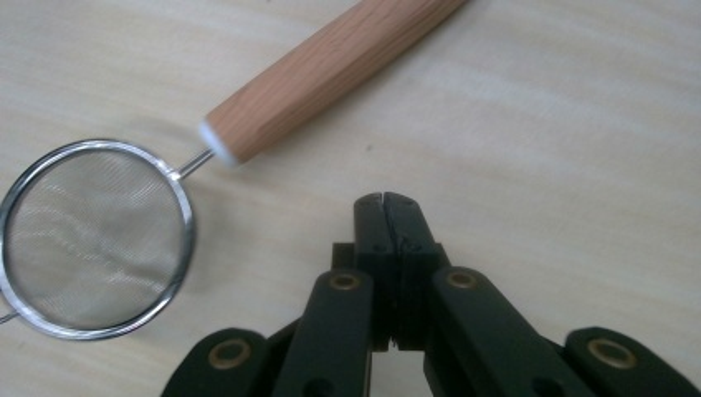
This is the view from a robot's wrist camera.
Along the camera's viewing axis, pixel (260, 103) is 129 mm out.
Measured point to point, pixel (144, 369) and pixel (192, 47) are 142 mm apart.
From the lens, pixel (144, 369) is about 158 mm away.
